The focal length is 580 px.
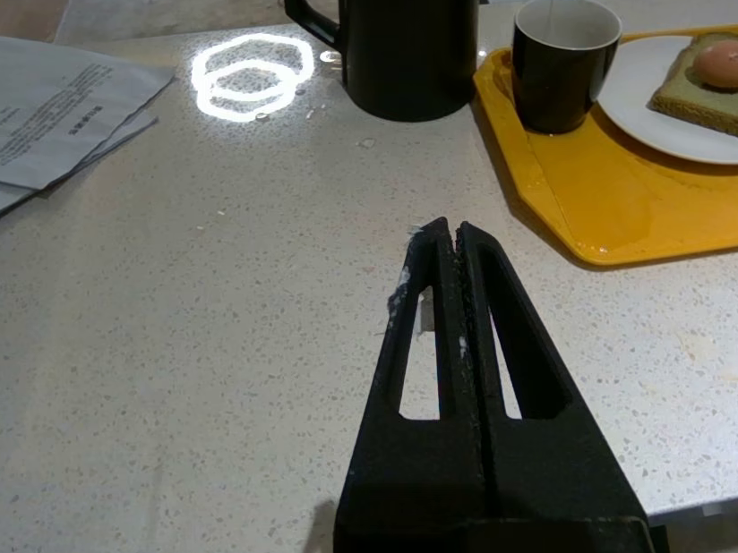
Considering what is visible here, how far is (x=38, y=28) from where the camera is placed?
2.296m

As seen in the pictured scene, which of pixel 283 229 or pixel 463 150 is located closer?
pixel 283 229

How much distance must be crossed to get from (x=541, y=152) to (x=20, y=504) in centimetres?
47.1

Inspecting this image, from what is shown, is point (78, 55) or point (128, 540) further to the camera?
point (78, 55)

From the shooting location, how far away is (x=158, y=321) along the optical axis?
1.405 ft

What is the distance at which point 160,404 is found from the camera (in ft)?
1.276

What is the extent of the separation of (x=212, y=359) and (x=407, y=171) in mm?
233

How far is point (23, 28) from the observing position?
229.6 centimetres

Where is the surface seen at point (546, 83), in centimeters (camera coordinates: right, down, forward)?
(15.3, -16.6, 48.3)

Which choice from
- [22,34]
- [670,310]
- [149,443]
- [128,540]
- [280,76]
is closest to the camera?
[128,540]

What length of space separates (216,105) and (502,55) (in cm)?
30.0

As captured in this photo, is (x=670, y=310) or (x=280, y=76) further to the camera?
(x=280, y=76)

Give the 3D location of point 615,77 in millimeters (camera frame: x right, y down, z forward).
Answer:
(247, -200, 558)

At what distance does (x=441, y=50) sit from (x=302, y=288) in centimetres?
24.6

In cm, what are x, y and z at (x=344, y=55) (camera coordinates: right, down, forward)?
(-2.3, -21.6, 56.0)

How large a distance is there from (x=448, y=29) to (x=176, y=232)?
0.288 meters

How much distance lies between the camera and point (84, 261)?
0.468m

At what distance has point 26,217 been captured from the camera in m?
0.500

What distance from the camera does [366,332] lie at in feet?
1.351

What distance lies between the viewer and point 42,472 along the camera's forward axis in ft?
1.201

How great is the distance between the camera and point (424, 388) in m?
0.374

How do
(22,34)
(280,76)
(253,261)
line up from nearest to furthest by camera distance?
(253,261) < (280,76) < (22,34)

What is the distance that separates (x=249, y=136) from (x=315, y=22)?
13.3cm
